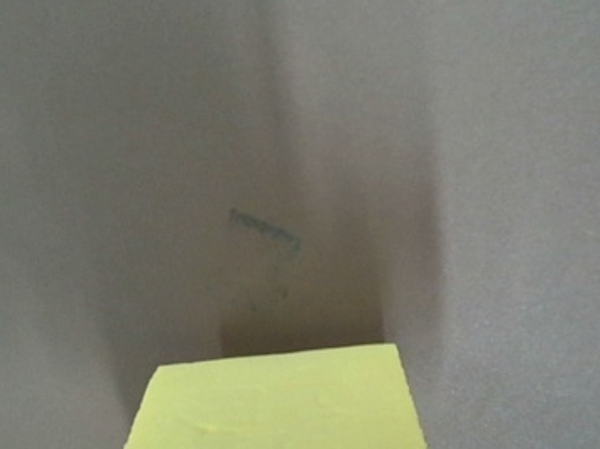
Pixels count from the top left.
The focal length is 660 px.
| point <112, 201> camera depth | 17.3 cm. |
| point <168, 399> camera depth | 14.6 cm. |
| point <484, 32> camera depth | 15.9 cm. |
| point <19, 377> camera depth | 18.5 cm. |
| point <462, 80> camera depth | 16.1 cm. |
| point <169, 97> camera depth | 16.7 cm. |
